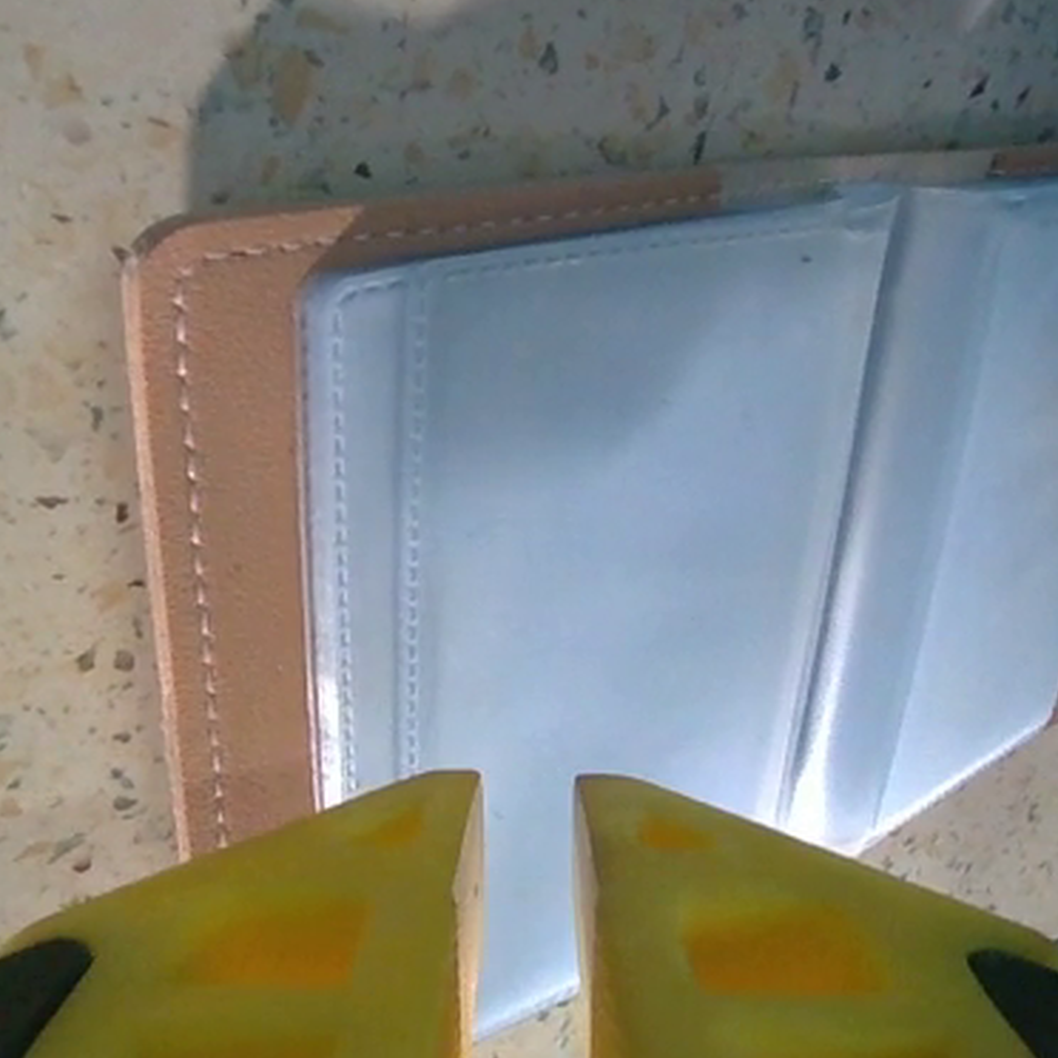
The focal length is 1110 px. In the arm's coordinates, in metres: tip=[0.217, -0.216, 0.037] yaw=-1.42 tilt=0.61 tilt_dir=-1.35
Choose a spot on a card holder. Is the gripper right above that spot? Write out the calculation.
Card holder: at (627, 487)
Spot straight below the gripper: (420, 717)
Error right in the picture: about 0.024 m
Error up in the picture: about 0.019 m
Picture right, in the arm's axes = (cos(yaw), sin(yaw)) = (cos(-1.42), sin(-1.42)) = (0.150, -0.989)
Picture up, in the arm's axes = (-sin(yaw), cos(yaw)) = (0.989, 0.150)
Move = error right * picture right + error up * picture up = 0.024 * (0.150, -0.989) + 0.019 * (0.989, 0.150) = (0.022, -0.021) m
Goal = tip + move = (0.217, -0.216) + (0.022, -0.021) = (0.239, -0.237) m
Distance to move = sqrt(0.022^2 + (-0.021)^2) = 0.030 m
Lined up (within 0.02 m)? 0.030 >= 0.02, so no
